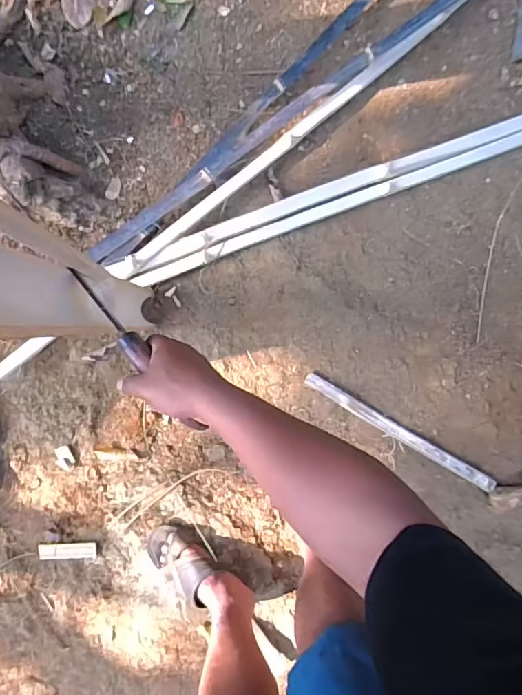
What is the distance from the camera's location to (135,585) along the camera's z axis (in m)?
1.069

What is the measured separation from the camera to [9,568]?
3.493ft

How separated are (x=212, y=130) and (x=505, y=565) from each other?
1.256 metres

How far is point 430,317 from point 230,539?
68.5cm

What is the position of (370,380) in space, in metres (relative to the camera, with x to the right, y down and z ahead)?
(0.253, 0.077, 1.071)

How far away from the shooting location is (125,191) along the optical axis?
3.509ft

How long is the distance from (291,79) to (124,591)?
1.222 m

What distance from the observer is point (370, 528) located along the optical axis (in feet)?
1.157

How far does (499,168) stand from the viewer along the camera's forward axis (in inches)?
43.10

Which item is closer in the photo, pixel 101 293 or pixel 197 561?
pixel 101 293

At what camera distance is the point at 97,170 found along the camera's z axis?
1.068 meters

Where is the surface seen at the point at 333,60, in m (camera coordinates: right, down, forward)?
(0.168, -0.663, 1.072)

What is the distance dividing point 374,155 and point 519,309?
0.501m

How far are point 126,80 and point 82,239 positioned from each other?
1.276 ft

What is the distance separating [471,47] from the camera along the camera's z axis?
1.093 m

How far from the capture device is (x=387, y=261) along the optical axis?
3.530ft

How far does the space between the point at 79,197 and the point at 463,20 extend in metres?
0.979

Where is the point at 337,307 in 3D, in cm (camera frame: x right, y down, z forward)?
(17.5, -9.1, 106.6)

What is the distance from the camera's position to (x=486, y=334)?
42.92 inches

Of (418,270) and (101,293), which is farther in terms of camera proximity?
(418,270)

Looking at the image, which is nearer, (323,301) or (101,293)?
(101,293)
